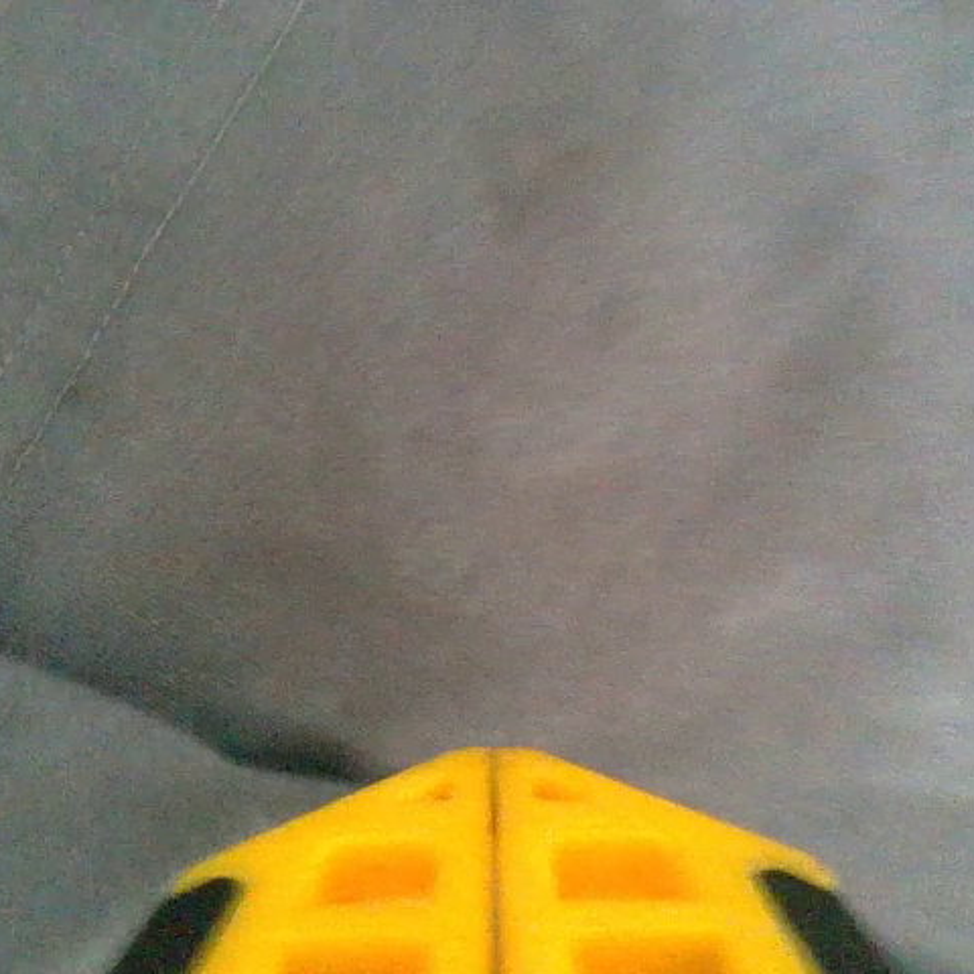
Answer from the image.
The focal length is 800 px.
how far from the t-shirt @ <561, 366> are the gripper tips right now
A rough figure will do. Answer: Approximately 5 centimetres.
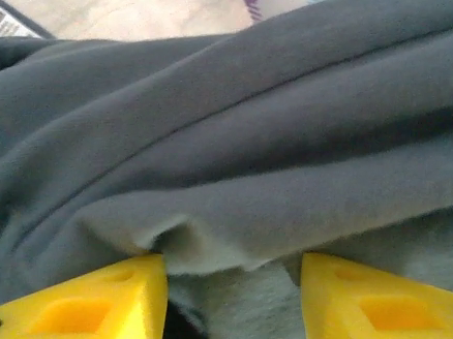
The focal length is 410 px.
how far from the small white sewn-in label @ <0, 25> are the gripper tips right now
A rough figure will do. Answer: Approximately 24 centimetres.
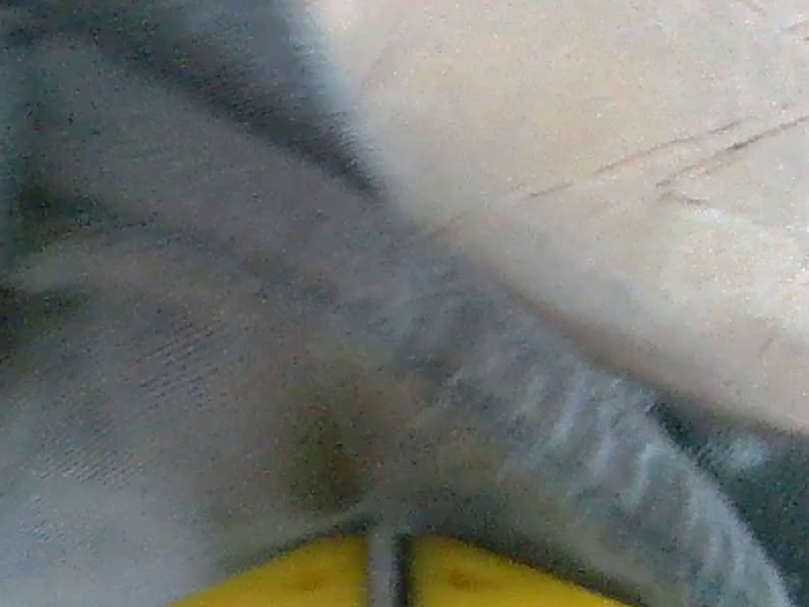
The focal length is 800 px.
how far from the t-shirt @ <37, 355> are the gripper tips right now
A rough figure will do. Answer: Approximately 5 centimetres.
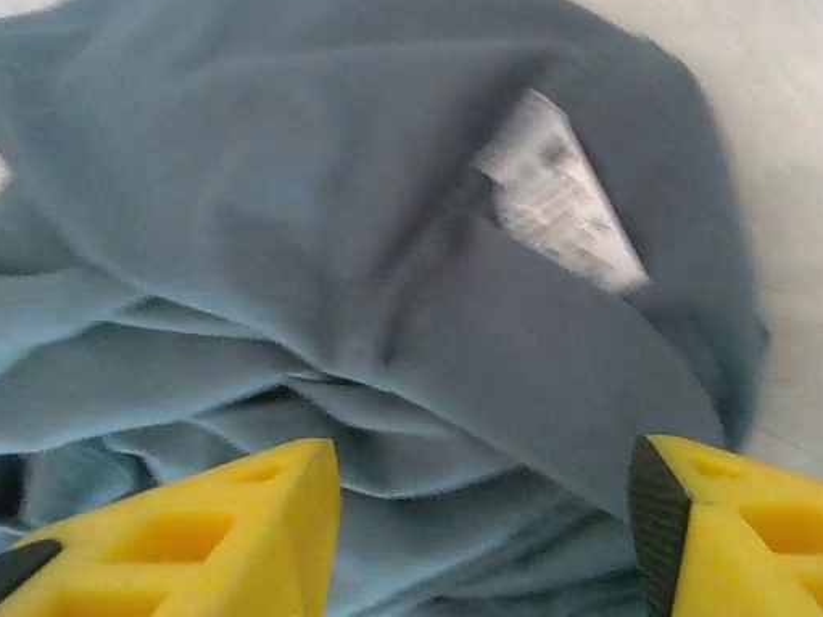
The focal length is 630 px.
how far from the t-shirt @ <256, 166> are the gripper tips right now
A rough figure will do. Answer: Approximately 12 centimetres.
